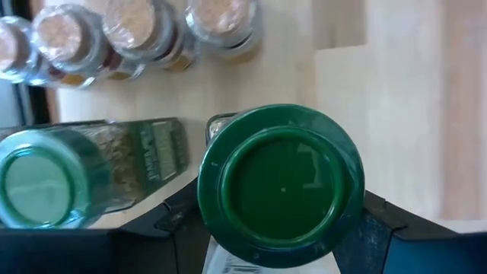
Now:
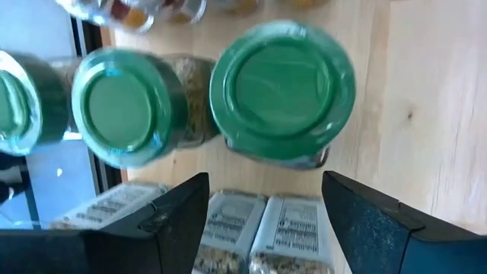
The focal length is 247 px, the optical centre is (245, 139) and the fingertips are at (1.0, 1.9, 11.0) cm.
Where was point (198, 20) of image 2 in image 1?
[137, 76]
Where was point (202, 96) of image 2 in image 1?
[131, 160]
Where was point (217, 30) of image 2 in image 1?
[155, 83]
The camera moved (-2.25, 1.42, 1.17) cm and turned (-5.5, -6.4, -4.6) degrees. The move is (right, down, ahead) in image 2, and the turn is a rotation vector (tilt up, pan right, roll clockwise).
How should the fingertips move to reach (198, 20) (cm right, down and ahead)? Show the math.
In image 1: (137, 76)
Lens distortion: small
Without the rotation = (137, 76) rotated by (5.5, 6.4, 4.6) degrees = (172, 46)
Shift in x = 172 - 198 = -26 px
Pixels from centre = 172 - 245 = -73 px
Depth = (focal length · move right - pixels from centre · move ahead) / shift = (247 · (-2.25) - (-73) · 1.17) / (-26) = (-555.75 - (-85.41)) / (-26) = -470.34 / (-26) = 18.1 cm
Right of the camera = (x - centre x) · depth / focal length = (198 - 245) · 18.1 / 247 = -3.4 cm
Down from the camera = (y - centre y) · depth / focal length = (20 - 139) · 18.1 / 247 = -8.7 cm
Offset = (right, down, depth) - fingertips = (-3.4, -8.7, 18.1) - (1.0, 1.9, 11.0) = (-4.4, -10.6, 7.1) cm
Between the fingers? no
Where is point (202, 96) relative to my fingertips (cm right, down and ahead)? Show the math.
In image 1: (131, 160)
Lens distortion: small
Without the rotation = (131, 160) rotated by (5.5, 6.4, 4.6) degrees = (163, 128)
Shift in x = 163 - 202 = -39 px
Pixels from centre = 163 - 245 = -82 px
Depth = (focal length · move right - pixels from centre · move ahead) / shift = (247 · (-2.25) - (-82) · 1.17) / (-39) = (-555.75 - (-95.94)) / (-39) = -459.81 / (-39) = 11.8 cm
Right of the camera = (x - centre x) · depth / focal length = (202 - 245) · 11.8 / 247 = -2.1 cm
Down from the camera = (y - centre y) · depth / focal length = (96 - 139) · 11.8 / 247 = -2.1 cm
Offset = (right, down, depth) - fingertips = (-2.1, -2.1, 11.8) - (1.0, 1.9, 11.0) = (-3.1, -4.0, 0.8) cm
Between the fingers? no
